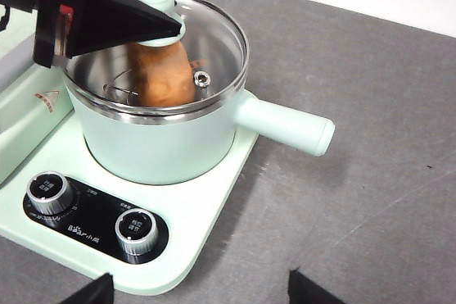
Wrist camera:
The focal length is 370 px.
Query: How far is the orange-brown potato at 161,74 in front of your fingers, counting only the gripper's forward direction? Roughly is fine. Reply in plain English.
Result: In the pointing direction, the distance still to close between the jaws and the orange-brown potato at 161,74 is 22 centimeters.
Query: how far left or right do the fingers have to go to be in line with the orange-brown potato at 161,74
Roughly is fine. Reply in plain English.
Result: I need to move sideways to line up with the orange-brown potato at 161,74, and the move is 3 centimeters left.
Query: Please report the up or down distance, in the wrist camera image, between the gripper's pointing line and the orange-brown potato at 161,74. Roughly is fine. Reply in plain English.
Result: The TCP, moving up or down in the tool frame to center on the orange-brown potato at 161,74, needs to go 5 centimeters up.
